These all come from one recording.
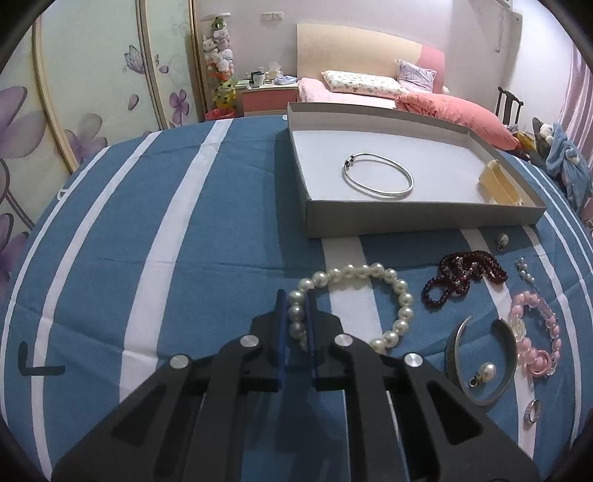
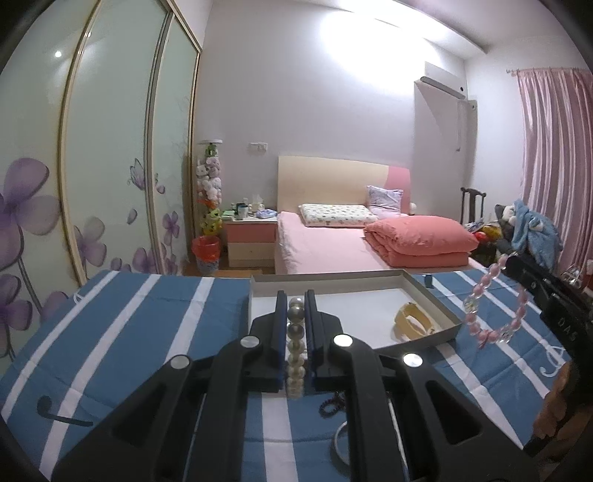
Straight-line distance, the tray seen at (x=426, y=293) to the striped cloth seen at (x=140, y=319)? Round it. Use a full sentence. Measured in 3D, the distance from the tray seen at (x=426, y=293) to the striped cloth seen at (x=140, y=319) is 51 cm.
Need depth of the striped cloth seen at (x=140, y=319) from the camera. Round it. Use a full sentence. The striped cloth seen at (x=140, y=319) appears at a camera distance of 30 cm.
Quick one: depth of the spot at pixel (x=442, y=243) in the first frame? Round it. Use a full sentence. Relative to the camera, the spot at pixel (x=442, y=243) in the first frame sits at a depth of 16 cm.
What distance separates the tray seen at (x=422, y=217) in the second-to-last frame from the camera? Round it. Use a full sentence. The tray seen at (x=422, y=217) in the second-to-last frame has a depth from the camera of 15 cm.
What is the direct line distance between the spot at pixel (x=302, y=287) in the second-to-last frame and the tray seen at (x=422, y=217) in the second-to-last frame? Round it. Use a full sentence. distance from the spot at pixel (x=302, y=287) in the second-to-last frame to the tray seen at (x=422, y=217) in the second-to-last frame is roughly 10 cm
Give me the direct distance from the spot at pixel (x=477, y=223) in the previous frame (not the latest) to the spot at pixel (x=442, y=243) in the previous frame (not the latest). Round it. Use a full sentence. The spot at pixel (x=477, y=223) in the previous frame (not the latest) and the spot at pixel (x=442, y=243) in the previous frame (not the latest) are 5 cm apart.
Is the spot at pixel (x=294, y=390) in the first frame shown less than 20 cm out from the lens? Yes.
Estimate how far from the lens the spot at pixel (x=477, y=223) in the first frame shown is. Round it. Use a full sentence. The spot at pixel (x=477, y=223) in the first frame shown appears at a camera distance of 16 cm.
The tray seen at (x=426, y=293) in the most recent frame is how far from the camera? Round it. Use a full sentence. Looking through the camera, the tray seen at (x=426, y=293) in the most recent frame is about 38 cm away.
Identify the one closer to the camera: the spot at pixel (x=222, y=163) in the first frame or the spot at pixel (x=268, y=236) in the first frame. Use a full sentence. Between the spot at pixel (x=222, y=163) in the first frame and the spot at pixel (x=268, y=236) in the first frame, the one that comes first in depth is the spot at pixel (x=268, y=236) in the first frame.
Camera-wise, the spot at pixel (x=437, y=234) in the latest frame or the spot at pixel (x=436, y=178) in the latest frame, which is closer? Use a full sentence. Between the spot at pixel (x=437, y=234) in the latest frame and the spot at pixel (x=436, y=178) in the latest frame, the one closer to the camera is the spot at pixel (x=437, y=234) in the latest frame.
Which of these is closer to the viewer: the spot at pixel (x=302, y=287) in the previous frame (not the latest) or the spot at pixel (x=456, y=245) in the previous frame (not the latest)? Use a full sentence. Comparing the spot at pixel (x=302, y=287) in the previous frame (not the latest) and the spot at pixel (x=456, y=245) in the previous frame (not the latest), the smaller distance from the camera belongs to the spot at pixel (x=302, y=287) in the previous frame (not the latest).
